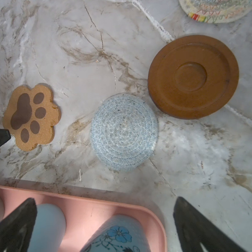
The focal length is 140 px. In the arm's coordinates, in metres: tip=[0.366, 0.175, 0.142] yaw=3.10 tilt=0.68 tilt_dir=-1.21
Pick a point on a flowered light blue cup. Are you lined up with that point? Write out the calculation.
Flowered light blue cup: at (116, 235)
Going straight down, the gripper lands at: (129, 172)
Error right in the image ~ -0.002 m
Error up in the image ~ -0.042 m
Image right, in the arm's axes = (cos(yaw), sin(yaw)) = (cos(3.10), sin(3.10)) = (-0.999, 0.042)
Image up, in the arm's axes = (-sin(yaw), cos(yaw)) = (-0.042, -0.999)
Move = error right * image right + error up * image up = -0.002 * (-0.999, 0.042) + (-0.042) * (-0.042, -0.999) = (0.004, 0.042) m
Target = tip + move = (0.366, 0.175) + (0.004, 0.042) = (0.370, 0.217) m
Length of the move = sqrt(0.004**2 + 0.042**2) = 0.042 m
Lined up (within 0.02 m)? 0.042 >= 0.02, so no
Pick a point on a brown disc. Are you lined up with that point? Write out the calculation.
Brown disc: at (193, 76)
Going straight down, the gripper lands at: (129, 172)
Error right in the image ~ 0.093 m
Error up in the image ~ 0.124 m
Image right, in the arm's axes = (cos(yaw), sin(yaw)) = (cos(3.10), sin(3.10)) = (-0.999, 0.042)
Image up, in the arm's axes = (-sin(yaw), cos(yaw)) = (-0.042, -0.999)
Move = error right * image right + error up * image up = 0.093 * (-0.999, 0.042) + 0.124 * (-0.042, -0.999) = (-0.098, -0.120) m
Target = tip + move = (0.366, 0.175) + (-0.098, -0.120) = (0.268, 0.055) m
Length of the move = sqrt((-0.098)**2 + (-0.120)**2) = 0.155 m
Lined up (within 0.02 m)? 0.155 >= 0.02, so no
